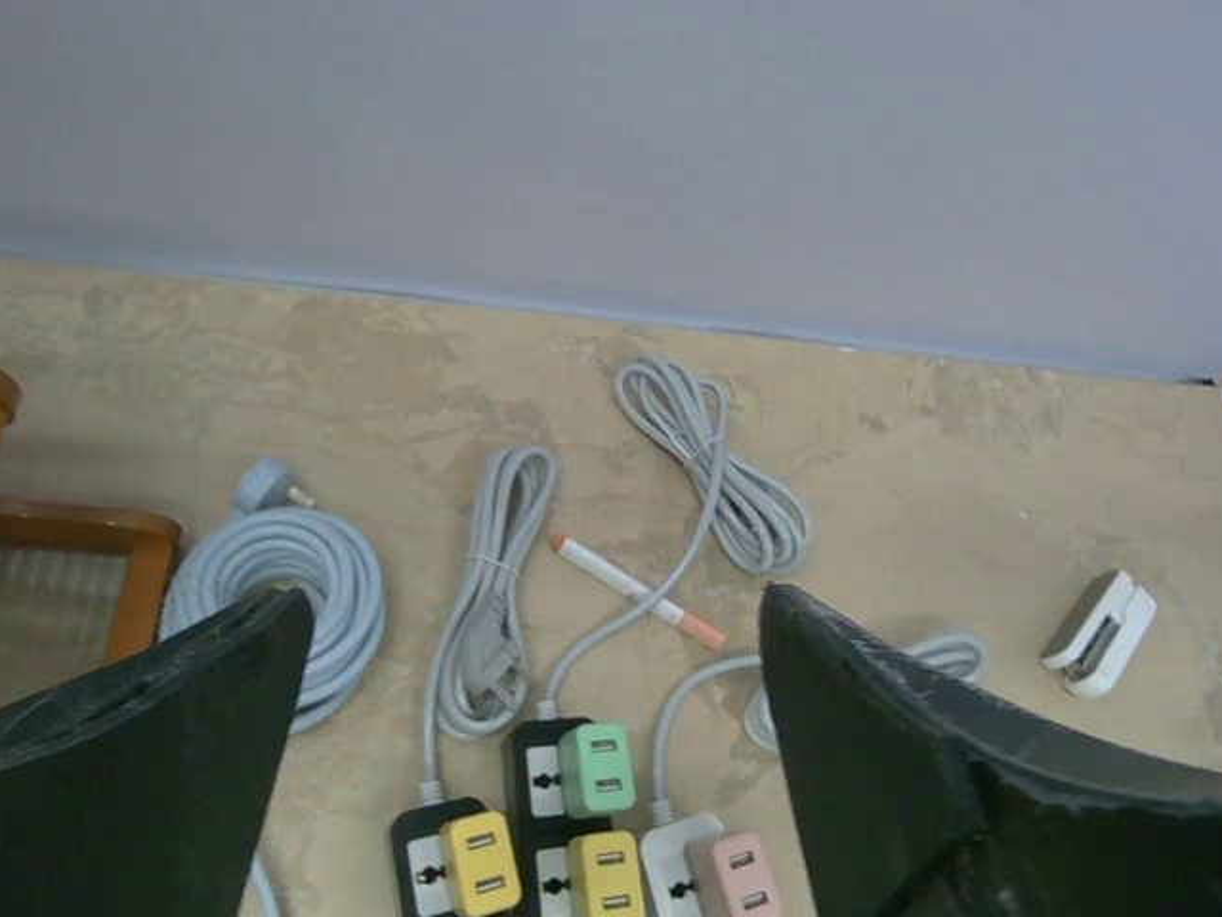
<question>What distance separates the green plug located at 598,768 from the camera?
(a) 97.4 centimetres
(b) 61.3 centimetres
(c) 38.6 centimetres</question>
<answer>c</answer>
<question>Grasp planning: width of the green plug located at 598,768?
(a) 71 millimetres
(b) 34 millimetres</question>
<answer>b</answer>
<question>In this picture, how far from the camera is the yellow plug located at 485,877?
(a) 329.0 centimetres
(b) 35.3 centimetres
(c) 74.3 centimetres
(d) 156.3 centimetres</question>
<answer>b</answer>
